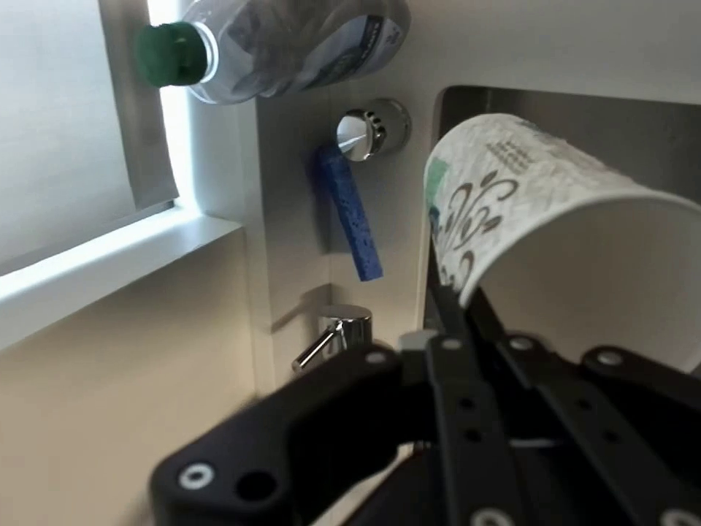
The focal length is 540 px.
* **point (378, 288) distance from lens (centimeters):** 53.8
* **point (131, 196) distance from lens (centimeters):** 42.9
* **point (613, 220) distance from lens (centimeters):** 19.5
